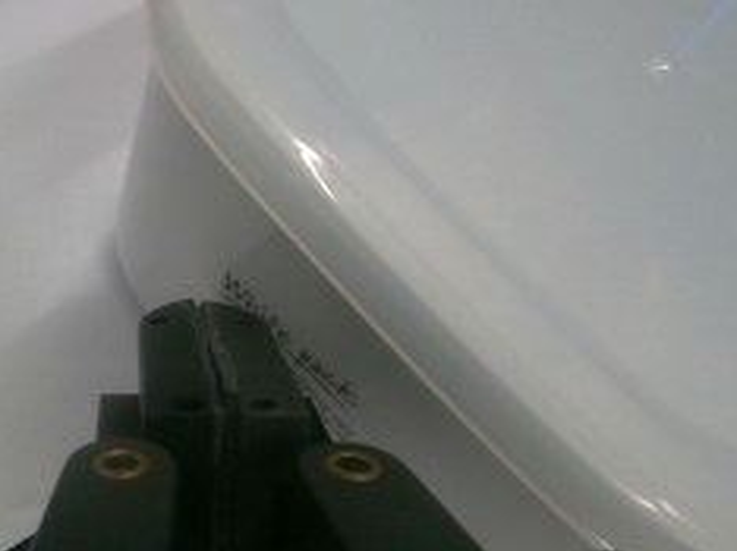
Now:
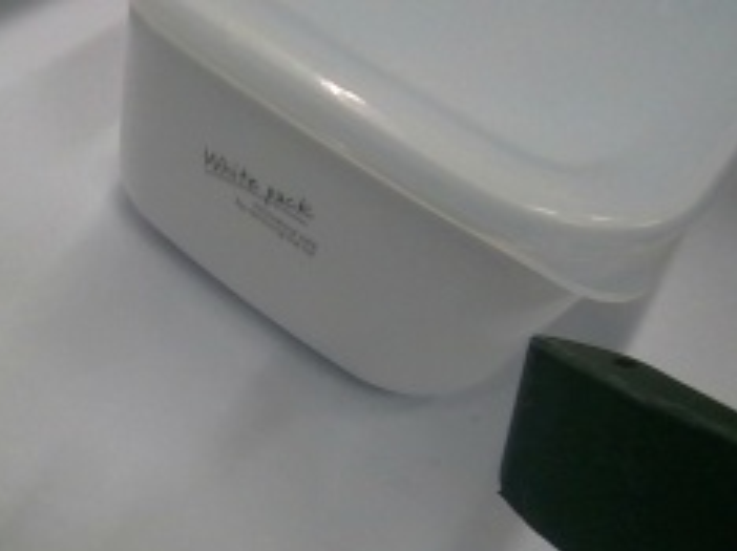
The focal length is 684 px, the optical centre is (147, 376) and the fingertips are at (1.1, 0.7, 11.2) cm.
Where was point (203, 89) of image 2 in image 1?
[234, 202]
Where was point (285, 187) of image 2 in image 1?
[325, 359]
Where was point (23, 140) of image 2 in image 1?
[1, 154]
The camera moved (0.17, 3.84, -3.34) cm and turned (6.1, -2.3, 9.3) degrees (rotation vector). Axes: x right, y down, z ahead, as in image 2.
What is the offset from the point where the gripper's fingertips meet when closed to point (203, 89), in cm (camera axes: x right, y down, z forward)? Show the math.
In image 1: (234, 202)
Lens distortion: small
Corrected for the turn = (234, 202) rotated by (-6.1, 2.3, -9.3) degrees = (237, 263)
Parallax in y = 263 − 89 = 174 px
Pixels from centre = 263 − 376 = -113 px
Depth = (focal length × move down − pixels from centre × move ahead) / parallax = (684 × 3.84 − (-113) × (-3.34)) / 174 = (2626.56 − 377.42) / 174 = 2249.14 / 174 = 12.9 cm
Right of the camera = (x − centre x) × depth / focal length = (203 − 147) × 12.9 / 684 = 1.1 cm
Down from the camera = (y − centre y) × depth / focal length = (89 − 376) × 12.9 / 684 = -5.4 cm
From the fingertips = (right, down, depth) − fingertips = (1.1, -5.4, 12.9) − (1.1, 0.7, 11.2) = (0.0, -6.1, 1.7) cm
Between the fingers? no
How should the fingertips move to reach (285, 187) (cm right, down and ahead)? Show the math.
In image 1: (325, 359)
Lens distortion: small
Corrected for the turn = (325, 359) rotated by (-6.1, 2.3, -9.3) degrees = (355, 401)
Parallax in y = 401 − 187 = 214 px
Pixels from centre = 401 − 376 = 25 px
Depth = (focal length × move down − pixels from centre × move ahead) / parallax = (684 × 3.84 − 25 × (-3.34)) / 214 = (2626.56 − (-83.5)) / 214 = 2710.06 / 214 = 12.7 cm
Right of the camera = (x − centre x) × depth / focal length = (285 − 147) × 12.7 / 684 = 2.6 cm
Down from the camera = (y − centre y) × depth / focal length = (187 − 376) × 12.7 / 684 = -3.5 cm
From the fingertips = (right, down, depth) − fingertips = (2.6, -3.5, 12.7) − (1.1, 0.7, 11.2) = (1.5, -4.2, 1.5) cm
Between the fingers? no
